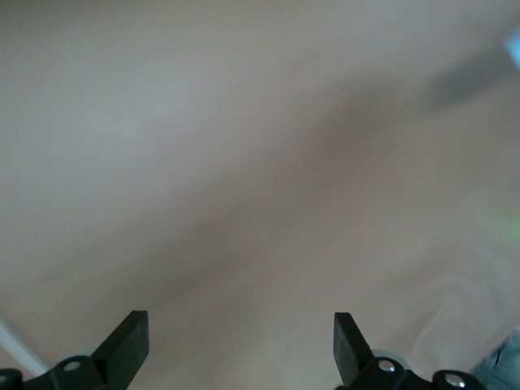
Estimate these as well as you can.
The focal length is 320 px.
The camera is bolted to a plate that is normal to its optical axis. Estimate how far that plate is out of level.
19°
